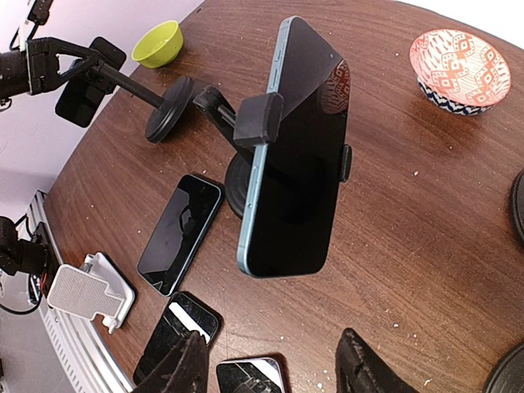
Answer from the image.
Going sideways from the left border of the picture to the dark phone at (x=193, y=205), would the path cross the blue-edged phone at (x=288, y=217)'s horizontal position? -> No
If a card slides sideways across the lens and the dark phone at (x=193, y=205) is still visible after the blue-edged phone at (x=288, y=217) is hidden, which side did the card come from, right or left? -> Right
With a depth crop keeping only points closer than some threshold, which of the blue-edged phone at (x=288, y=217) or the dark phone at (x=193, y=205) could be kept while the other is removed? -> The blue-edged phone
